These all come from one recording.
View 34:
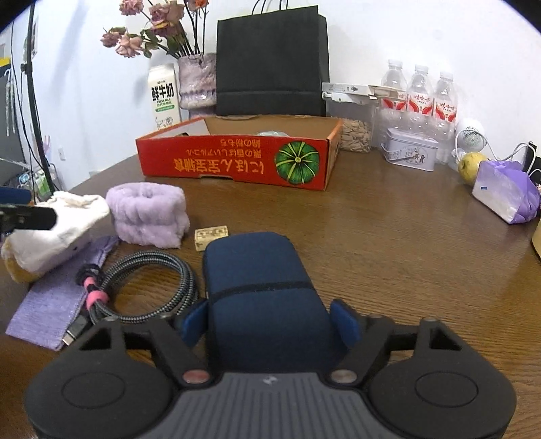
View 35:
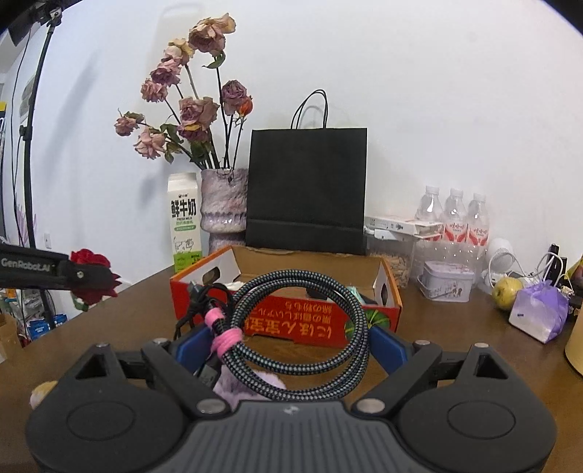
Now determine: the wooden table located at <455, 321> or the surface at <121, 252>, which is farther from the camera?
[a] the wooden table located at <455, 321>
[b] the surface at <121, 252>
b
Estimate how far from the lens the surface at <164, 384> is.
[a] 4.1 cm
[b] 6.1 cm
b
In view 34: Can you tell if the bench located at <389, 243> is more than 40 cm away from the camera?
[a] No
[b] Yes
a
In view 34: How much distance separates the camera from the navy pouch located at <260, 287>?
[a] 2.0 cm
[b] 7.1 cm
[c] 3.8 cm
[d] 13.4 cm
d
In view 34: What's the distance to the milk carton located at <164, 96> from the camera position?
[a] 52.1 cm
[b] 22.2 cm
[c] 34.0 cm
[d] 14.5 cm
a
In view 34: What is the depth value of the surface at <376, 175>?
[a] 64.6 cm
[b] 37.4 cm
b
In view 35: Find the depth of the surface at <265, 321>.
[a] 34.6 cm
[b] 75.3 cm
a
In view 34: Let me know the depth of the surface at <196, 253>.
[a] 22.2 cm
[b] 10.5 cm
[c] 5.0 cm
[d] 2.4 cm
a
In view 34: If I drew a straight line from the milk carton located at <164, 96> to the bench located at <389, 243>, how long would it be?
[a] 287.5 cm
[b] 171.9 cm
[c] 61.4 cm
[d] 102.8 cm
c
